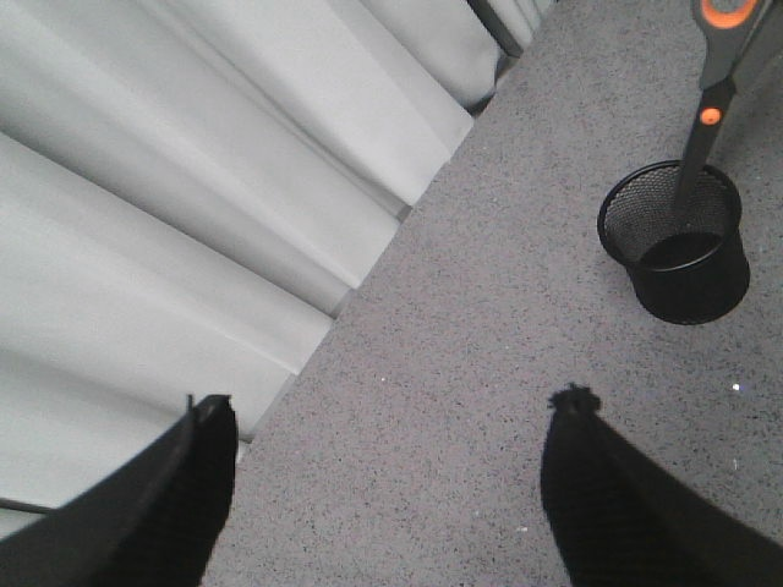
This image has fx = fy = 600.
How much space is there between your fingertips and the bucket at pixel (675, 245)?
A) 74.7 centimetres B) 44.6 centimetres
B
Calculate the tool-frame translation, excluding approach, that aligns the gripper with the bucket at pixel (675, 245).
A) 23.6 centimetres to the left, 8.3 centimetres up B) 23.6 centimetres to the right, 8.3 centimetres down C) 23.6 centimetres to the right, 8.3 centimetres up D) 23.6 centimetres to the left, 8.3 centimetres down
B
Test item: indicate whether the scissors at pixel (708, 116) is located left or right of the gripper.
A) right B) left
A
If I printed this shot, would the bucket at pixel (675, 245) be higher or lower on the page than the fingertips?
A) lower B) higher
B
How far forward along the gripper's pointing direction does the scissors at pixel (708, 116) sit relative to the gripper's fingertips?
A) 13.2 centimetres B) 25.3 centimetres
B
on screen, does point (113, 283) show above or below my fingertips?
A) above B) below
A
